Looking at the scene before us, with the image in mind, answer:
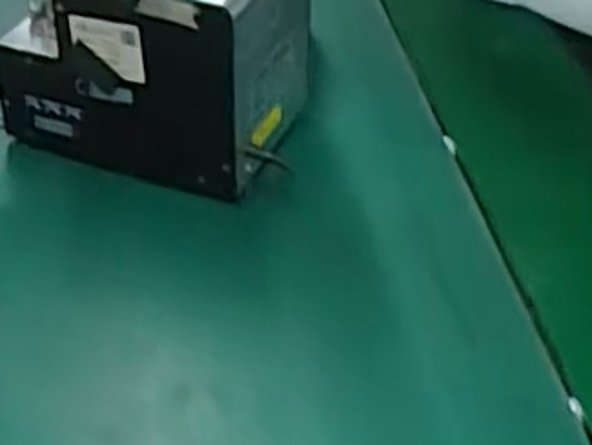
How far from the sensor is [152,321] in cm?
62.8

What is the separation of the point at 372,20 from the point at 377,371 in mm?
407

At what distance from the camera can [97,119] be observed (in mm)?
703

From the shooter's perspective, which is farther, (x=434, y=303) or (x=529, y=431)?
(x=434, y=303)

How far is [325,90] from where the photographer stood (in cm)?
81.2

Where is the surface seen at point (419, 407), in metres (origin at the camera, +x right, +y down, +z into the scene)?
(0.066, 0.099, 0.585)

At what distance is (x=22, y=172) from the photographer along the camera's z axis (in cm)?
73.4

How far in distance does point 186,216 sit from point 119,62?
0.112 meters

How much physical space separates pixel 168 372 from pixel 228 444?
60mm

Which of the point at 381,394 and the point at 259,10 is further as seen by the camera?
the point at 259,10

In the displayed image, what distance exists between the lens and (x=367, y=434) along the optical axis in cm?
57.0

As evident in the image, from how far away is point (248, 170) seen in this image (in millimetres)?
703

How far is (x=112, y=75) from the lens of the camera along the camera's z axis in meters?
0.671

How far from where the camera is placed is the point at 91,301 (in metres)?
0.641

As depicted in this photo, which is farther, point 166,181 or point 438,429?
point 166,181

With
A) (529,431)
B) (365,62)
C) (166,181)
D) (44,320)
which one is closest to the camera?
(529,431)

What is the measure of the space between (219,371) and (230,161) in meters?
0.146

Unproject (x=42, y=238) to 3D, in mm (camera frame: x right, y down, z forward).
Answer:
(-164, 10, 683)

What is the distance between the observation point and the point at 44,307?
0.633 m

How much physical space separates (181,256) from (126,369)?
0.106m

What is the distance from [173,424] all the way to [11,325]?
0.403ft

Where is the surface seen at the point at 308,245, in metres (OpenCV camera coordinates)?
(0.008, 0.015, 0.700)

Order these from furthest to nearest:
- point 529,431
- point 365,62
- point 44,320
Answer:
1. point 365,62
2. point 44,320
3. point 529,431
